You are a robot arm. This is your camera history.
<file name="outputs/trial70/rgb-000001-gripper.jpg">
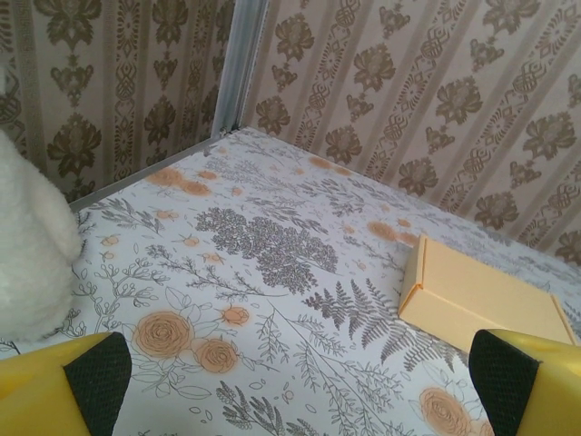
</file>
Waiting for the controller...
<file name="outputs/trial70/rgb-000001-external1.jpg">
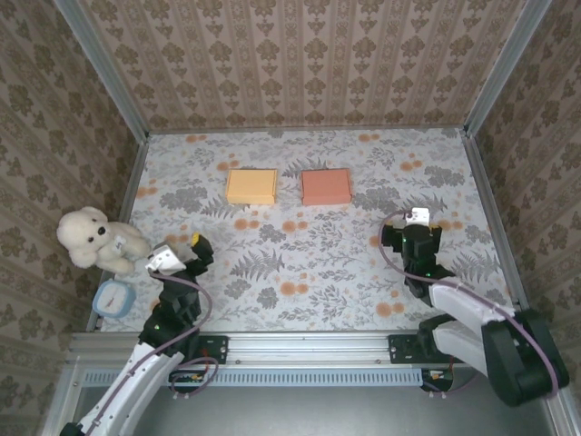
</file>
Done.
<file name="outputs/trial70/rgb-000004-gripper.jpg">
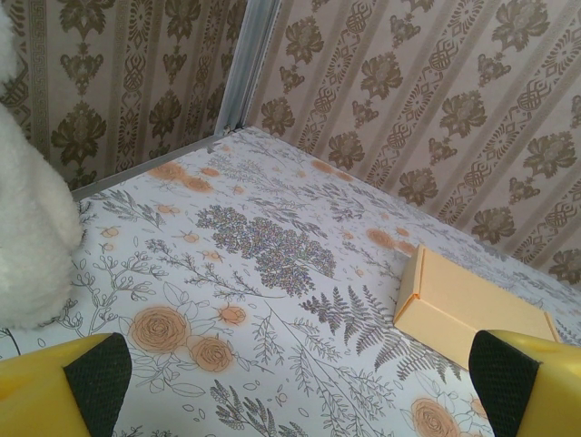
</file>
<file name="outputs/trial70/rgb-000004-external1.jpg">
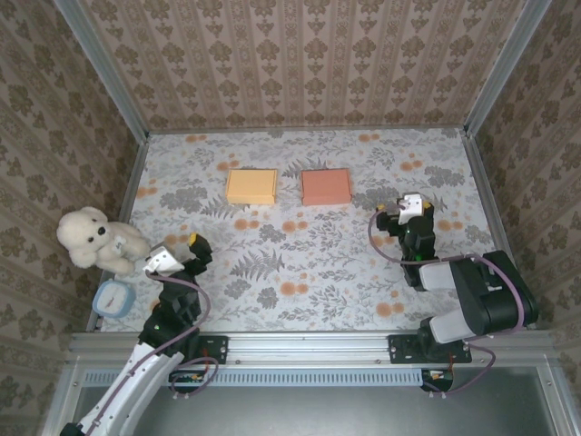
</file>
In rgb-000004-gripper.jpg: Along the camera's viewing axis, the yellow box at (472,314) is 0.325 meters out.
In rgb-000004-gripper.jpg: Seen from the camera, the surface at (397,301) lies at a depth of 0.369 meters.
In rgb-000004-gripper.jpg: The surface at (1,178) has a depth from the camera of 0.195 meters.
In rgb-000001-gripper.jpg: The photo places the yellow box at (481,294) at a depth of 0.333 meters.
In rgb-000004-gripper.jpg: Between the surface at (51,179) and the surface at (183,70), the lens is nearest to the surface at (51,179).
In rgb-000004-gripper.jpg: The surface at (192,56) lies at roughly 0.492 meters from the camera.
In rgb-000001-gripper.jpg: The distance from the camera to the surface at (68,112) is 0.353 meters.
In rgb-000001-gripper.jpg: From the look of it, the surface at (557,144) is 0.525 meters from the camera.
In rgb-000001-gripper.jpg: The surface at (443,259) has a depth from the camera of 0.368 meters.
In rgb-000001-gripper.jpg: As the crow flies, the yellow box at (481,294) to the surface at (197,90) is 0.483 meters.
